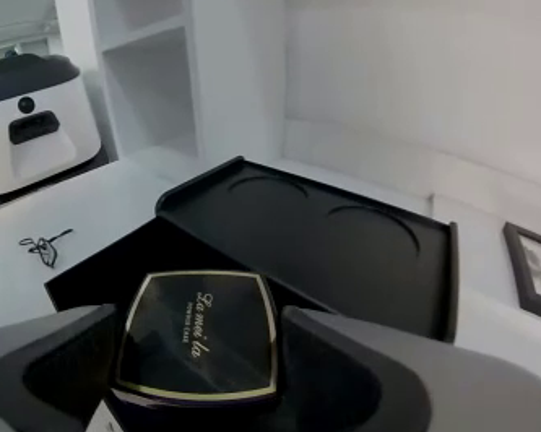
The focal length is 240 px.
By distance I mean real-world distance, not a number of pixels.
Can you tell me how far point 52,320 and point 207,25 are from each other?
31.7 cm

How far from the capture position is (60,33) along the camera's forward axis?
33.28 inches

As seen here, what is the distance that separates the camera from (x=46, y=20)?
9.151 feet

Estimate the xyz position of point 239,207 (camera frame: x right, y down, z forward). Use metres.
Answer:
(-0.028, -0.008, 0.230)

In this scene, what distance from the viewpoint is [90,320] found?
0.237 ft

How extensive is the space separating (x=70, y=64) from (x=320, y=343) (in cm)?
102.1

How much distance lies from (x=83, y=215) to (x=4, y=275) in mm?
144

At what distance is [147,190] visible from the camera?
37.0cm

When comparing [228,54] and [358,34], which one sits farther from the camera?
[358,34]

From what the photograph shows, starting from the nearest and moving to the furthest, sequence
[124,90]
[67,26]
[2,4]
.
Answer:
1. [124,90]
2. [67,26]
3. [2,4]

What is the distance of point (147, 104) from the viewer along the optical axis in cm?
46.1

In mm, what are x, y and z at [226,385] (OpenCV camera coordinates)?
(-14, 67, 87)

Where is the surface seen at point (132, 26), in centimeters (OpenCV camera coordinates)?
(-25.6, -38.6, 35.9)

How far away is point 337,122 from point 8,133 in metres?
0.874

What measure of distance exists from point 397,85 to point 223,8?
28.1 centimetres

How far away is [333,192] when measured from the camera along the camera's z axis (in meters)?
0.257

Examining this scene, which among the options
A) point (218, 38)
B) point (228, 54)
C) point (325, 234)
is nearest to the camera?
point (325, 234)

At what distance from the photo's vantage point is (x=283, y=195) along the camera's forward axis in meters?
0.251

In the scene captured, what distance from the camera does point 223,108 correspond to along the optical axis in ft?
1.021

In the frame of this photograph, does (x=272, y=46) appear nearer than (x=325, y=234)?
No

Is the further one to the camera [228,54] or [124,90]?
[124,90]

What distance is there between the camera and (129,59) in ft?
1.251

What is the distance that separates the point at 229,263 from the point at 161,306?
0.082m
